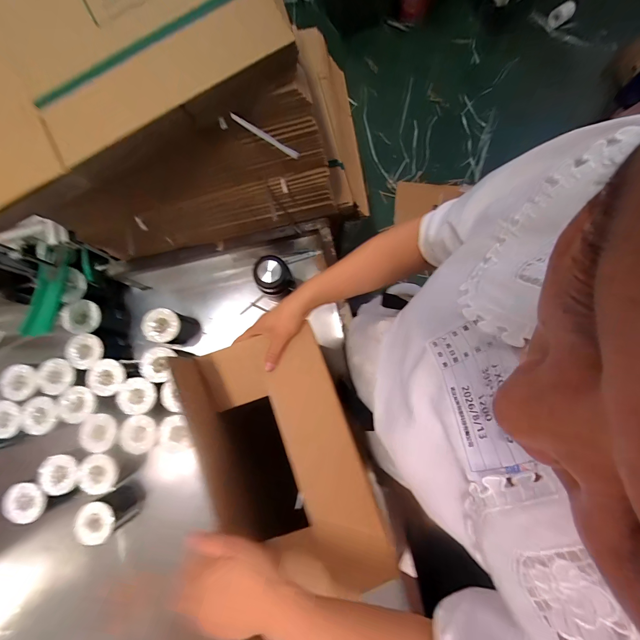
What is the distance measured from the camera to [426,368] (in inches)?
12.09

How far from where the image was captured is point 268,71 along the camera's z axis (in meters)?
0.464

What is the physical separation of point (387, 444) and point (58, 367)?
0.867 m

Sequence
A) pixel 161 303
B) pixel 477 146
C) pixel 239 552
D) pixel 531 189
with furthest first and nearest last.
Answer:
pixel 477 146 → pixel 161 303 → pixel 239 552 → pixel 531 189

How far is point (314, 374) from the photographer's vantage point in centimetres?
49.6

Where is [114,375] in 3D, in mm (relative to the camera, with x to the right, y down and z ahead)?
(-528, 142, 776)

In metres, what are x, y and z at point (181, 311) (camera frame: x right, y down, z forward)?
(-0.466, -0.029, 1.013)

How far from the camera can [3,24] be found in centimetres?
45.1

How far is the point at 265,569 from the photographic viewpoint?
33.8 centimetres

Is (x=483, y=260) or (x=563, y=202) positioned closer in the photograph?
(x=563, y=202)

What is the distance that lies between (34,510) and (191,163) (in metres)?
0.896

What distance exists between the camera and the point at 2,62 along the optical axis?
44.6cm

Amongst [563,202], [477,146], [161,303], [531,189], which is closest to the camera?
[563,202]

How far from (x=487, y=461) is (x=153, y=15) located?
0.701 metres

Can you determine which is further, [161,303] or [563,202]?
[161,303]

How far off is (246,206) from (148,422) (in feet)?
1.944

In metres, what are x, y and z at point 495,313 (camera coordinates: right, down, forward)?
(0.142, -0.005, 0.245)

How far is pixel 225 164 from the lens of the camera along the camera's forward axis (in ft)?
1.957

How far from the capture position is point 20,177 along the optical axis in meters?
0.442

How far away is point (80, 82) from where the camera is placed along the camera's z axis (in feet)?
1.513

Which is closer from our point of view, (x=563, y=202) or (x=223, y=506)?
(x=563, y=202)

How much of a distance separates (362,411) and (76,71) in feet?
2.375

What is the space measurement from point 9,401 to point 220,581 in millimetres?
812
